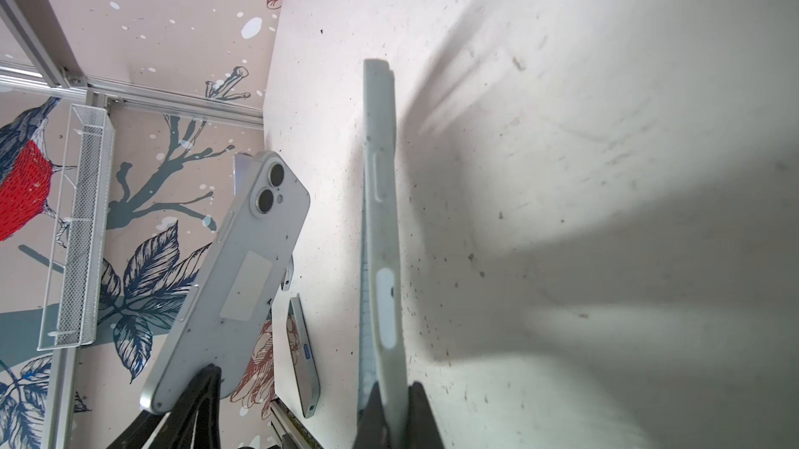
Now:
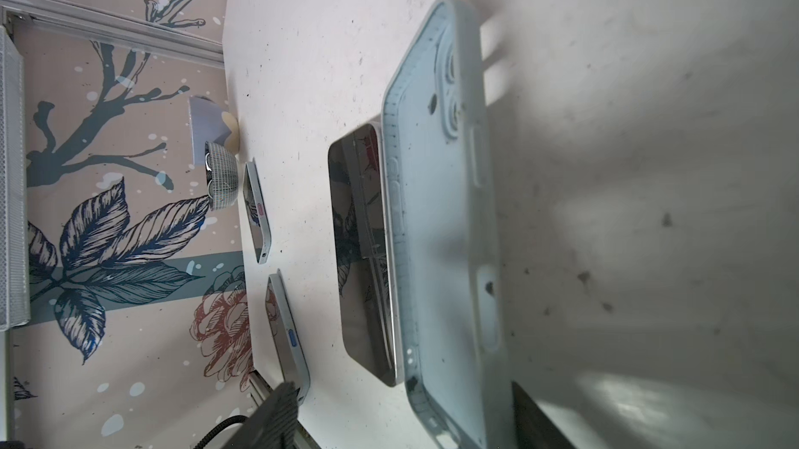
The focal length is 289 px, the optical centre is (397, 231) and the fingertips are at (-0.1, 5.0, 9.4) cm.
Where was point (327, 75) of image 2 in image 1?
[335, 135]
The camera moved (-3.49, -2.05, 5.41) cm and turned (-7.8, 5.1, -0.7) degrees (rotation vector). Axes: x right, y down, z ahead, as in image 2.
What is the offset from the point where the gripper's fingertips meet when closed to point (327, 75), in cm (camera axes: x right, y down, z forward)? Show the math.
Same point in image 1: (335, 135)
Lens distortion: small
Without the rotation = (335, 135) rotated by (7.8, -5.1, 0.7) degrees = (304, 85)
Shift in x = 304 - 327 = -23 px
Pixels from centre = 304 - 397 = -93 px
Depth = (focal length * move right - pixels from centre * move ahead) / shift = (289 * (-3.49) - (-93) * 5.41) / (-23) = (-1008.61 - (-503.13)) / (-23) = -505.48 / (-23) = 22.0 cm
Right of the camera: about -5.4 cm
Down from the camera: about -11.1 cm
From the fingertips = (right, down, depth) - fingertips = (-5.4, -11.1, 22.0) - (-0.1, 5.0, 9.4) = (-5.3, -16.1, 12.6) cm
Would closing now pinch that exact spot? no
